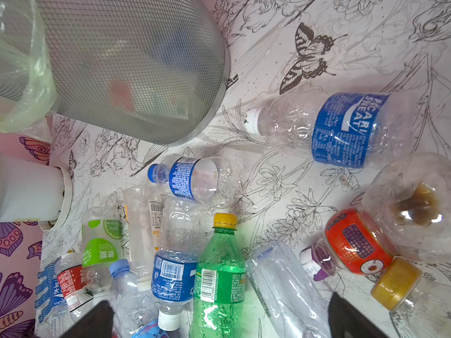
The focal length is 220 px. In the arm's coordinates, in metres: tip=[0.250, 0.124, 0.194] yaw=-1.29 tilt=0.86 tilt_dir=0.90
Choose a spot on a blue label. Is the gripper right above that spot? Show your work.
Blue label: at (337, 131)
Spot straight below the gripper: (309, 270)
Error right in the image ~ 0.039 m
Error up in the image ~ 0.118 m
Image right, in the arm's axes = (cos(yaw), sin(yaw)) = (cos(-1.29), sin(-1.29)) = (0.277, -0.961)
Image up, in the arm's axes = (-sin(yaw), cos(yaw)) = (0.961, 0.277)
Move = error right * image right + error up * image up = 0.039 * (0.277, -0.961) + 0.118 * (0.961, 0.277) = (0.124, -0.005) m
Goal = tip + move = (0.250, 0.124) + (0.124, -0.005) = (0.374, 0.119) m
Distance to move = sqrt(0.124**2 + (-0.005)**2) = 0.124 m
Lined up (within 0.02 m)? 0.124 >= 0.02, so no
